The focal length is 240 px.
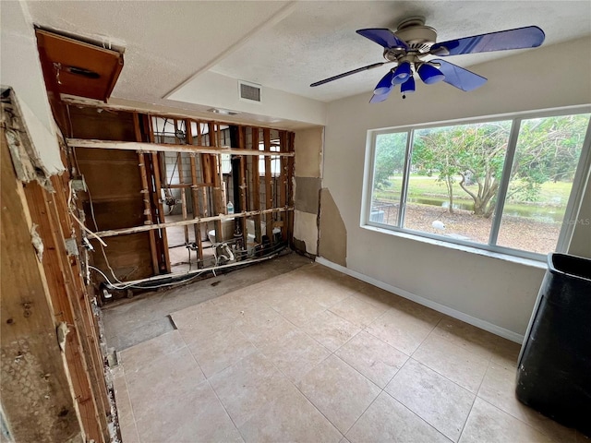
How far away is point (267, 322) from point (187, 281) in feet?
4.93

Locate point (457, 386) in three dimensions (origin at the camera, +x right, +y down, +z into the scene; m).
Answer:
(1.24, 1.26, 1.82)

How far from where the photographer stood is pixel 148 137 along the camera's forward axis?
2.87m

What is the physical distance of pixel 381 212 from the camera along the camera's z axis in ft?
10.8

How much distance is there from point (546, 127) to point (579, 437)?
7.49 feet

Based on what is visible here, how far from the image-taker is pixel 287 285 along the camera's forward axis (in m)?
3.29

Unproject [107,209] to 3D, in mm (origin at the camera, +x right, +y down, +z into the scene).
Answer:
(-2172, -133, 2736)

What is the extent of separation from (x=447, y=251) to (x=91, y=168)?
4.00m

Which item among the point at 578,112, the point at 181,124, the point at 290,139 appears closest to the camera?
the point at 578,112

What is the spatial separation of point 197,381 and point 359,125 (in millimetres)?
3308

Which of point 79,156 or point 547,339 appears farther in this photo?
point 79,156

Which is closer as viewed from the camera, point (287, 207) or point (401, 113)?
point (401, 113)

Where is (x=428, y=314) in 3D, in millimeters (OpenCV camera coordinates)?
(1499, 1050, 2678)

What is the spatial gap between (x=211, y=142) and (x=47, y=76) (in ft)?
6.18

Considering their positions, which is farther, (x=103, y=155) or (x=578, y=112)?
(x=103, y=155)

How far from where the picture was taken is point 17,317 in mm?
485

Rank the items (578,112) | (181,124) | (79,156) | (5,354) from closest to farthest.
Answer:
(5,354) < (578,112) < (79,156) < (181,124)

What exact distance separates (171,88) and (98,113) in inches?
47.5

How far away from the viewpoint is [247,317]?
256cm

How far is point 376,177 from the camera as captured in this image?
10.7 feet

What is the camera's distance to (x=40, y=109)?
915 millimetres

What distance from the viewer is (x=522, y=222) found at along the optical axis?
7.37 feet

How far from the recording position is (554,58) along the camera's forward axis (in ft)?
6.15
